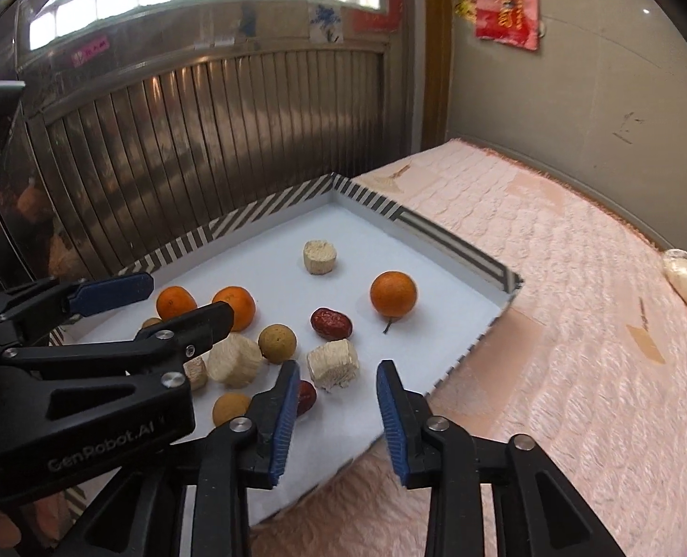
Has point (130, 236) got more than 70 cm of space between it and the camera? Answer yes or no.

no

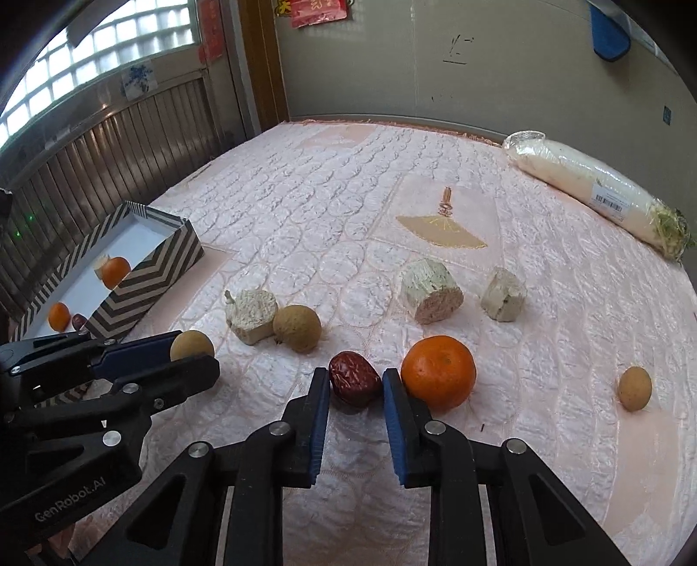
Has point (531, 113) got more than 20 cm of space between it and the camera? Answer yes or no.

yes

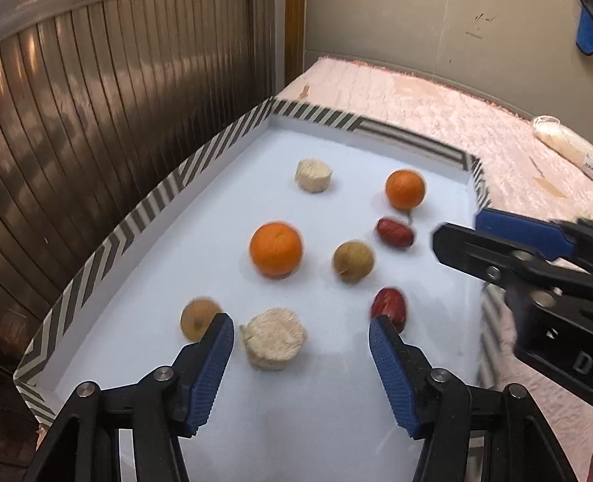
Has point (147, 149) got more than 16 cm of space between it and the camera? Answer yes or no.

yes

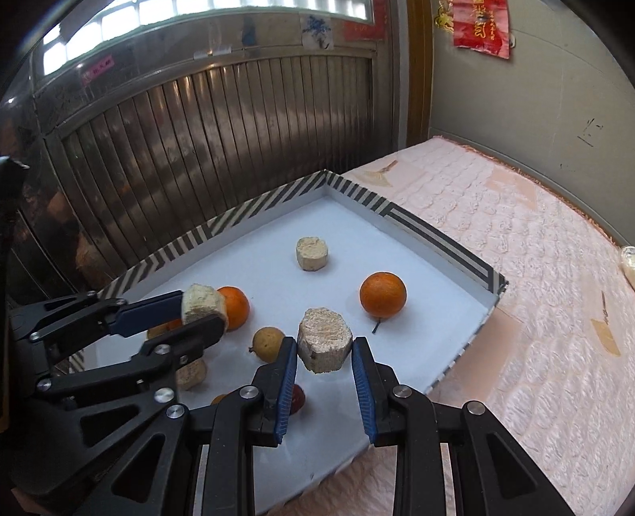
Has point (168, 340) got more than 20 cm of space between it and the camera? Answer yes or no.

no

